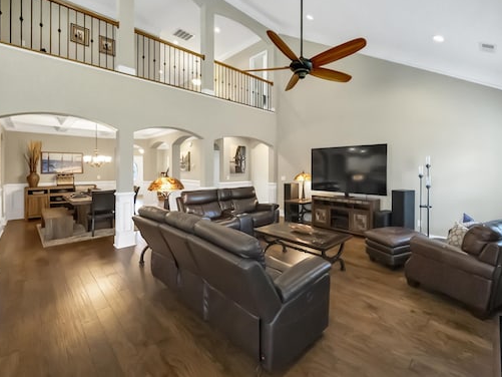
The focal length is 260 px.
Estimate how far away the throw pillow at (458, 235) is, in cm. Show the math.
Edge pixels: (461, 222), (451, 245)
Physical size: about 27.6 cm
Apparent size = sqrt((461 - 451)^2 + (245 - 222)^2) = 25 px
Distance = focal length * physical size / apparent size = 260 * 27.6 / 25 = 287.0 cm
